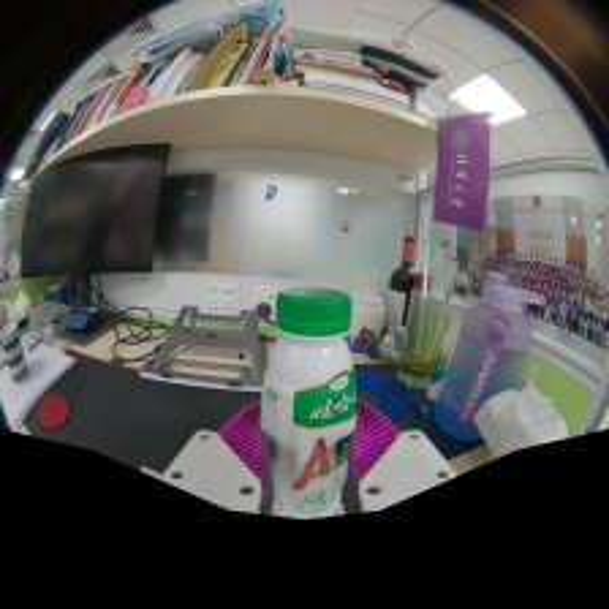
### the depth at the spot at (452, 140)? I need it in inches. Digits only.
9.3

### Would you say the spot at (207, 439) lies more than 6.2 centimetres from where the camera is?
yes

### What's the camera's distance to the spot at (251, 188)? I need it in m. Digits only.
0.524

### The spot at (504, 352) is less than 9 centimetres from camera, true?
no

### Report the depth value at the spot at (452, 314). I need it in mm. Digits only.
359

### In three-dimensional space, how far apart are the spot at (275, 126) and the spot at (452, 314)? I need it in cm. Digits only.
49.3

